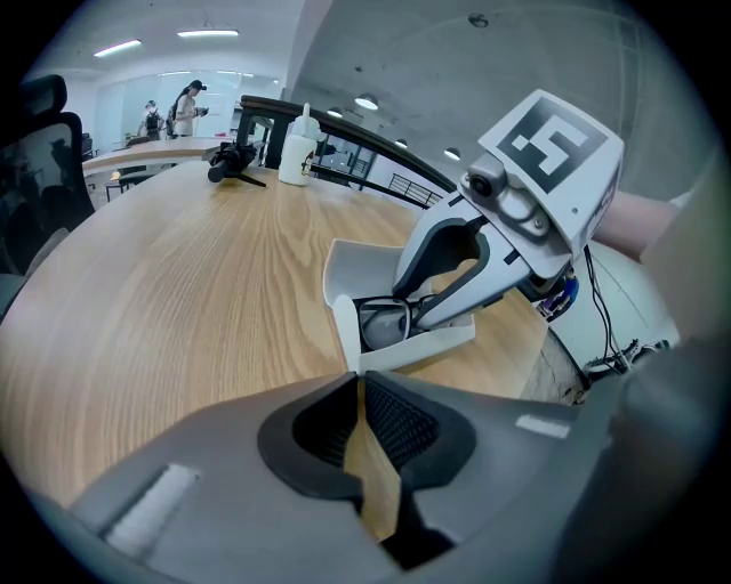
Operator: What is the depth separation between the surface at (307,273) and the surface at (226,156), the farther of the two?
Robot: The depth gap between the surface at (307,273) and the farther surface at (226,156) is 107 mm.
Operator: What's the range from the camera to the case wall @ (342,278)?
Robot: The picture puts the case wall @ (342,278) at a depth of 160 mm.
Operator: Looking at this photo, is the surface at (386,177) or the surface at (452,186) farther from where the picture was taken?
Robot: Looking at the surface at (386,177) and the surface at (452,186), the one further back is the surface at (386,177).
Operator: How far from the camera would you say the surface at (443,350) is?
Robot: In this image, the depth of the surface at (443,350) is roughly 152 mm.
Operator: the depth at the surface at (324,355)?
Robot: The camera is separated from the surface at (324,355) by 120 mm.
